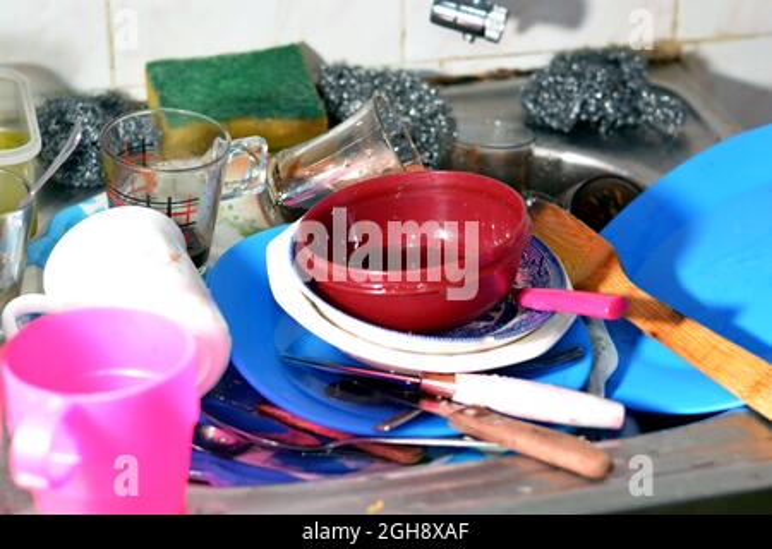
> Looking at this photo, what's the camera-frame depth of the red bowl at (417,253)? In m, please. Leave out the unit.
1.196
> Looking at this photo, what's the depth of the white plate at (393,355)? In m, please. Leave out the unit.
1.112
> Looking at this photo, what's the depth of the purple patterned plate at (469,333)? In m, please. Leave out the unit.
1.142
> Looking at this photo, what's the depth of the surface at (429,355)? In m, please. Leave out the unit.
1.118
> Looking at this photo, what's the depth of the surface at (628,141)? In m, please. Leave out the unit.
1.525
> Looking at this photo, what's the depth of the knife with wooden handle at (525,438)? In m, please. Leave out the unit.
1.078
